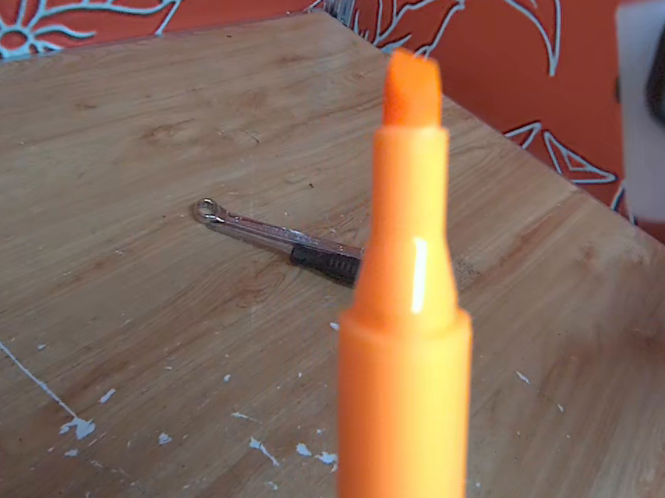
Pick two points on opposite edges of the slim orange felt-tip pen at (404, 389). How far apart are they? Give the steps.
Physical size ≈ 1.4 cm
Edge pixels: (338, 388), (468, 390)
Size in pixels = √((468 − 338)² + (390 − 388)²) = 130 px
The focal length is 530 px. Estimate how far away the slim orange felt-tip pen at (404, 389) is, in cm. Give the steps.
Depth = focal length × physical size ÷ size in pixels = 530 × 1.4 ÷ 130 = 5.7 cm
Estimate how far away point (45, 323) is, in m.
0.331
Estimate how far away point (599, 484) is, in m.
0.359
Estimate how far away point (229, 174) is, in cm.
47.5
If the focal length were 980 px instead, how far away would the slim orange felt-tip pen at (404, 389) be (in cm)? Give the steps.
Depth = focal length × physical size ÷ size in pixels = 980 × 1.4 ÷ 130 = 10.6 cm
